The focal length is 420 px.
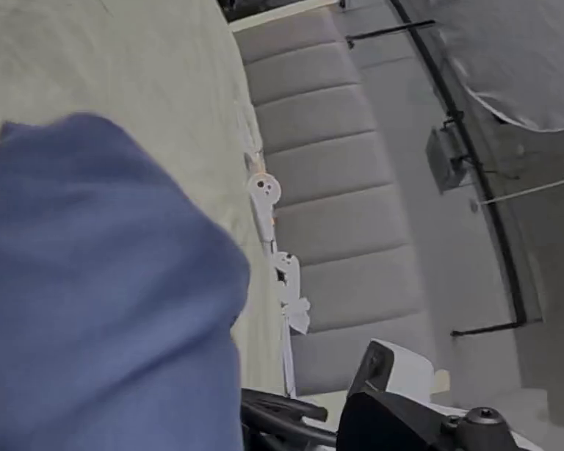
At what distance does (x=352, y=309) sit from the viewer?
1009 mm

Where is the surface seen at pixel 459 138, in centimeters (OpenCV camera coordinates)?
(315.3, -141.5, 694.9)

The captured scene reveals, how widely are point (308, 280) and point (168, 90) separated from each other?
0.74 m

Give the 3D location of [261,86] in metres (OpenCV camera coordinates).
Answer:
(-0.047, -0.406, 1.194)

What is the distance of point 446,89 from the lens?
686.8cm

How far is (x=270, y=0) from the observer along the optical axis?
4273 millimetres

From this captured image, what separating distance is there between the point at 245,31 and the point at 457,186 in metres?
6.59

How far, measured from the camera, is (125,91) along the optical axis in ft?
0.83

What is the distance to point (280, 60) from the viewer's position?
47.70 inches

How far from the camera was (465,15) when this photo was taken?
1.35 m

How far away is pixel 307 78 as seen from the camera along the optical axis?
1181 millimetres

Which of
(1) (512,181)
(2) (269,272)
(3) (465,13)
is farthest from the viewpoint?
(1) (512,181)

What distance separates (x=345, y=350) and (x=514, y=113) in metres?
1.11

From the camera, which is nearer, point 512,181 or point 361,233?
point 361,233

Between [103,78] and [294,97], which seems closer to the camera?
[103,78]

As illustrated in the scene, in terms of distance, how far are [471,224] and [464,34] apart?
5.99 metres

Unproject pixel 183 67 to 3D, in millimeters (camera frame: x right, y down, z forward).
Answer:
(-106, -182, 447)

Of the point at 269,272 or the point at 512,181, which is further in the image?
the point at 512,181

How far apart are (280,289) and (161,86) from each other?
0.68 metres

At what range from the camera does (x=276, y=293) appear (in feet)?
3.01

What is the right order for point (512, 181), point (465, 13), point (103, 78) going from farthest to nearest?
point (512, 181), point (465, 13), point (103, 78)

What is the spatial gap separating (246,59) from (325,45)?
0.817 ft

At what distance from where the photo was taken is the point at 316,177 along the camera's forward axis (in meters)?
1.10
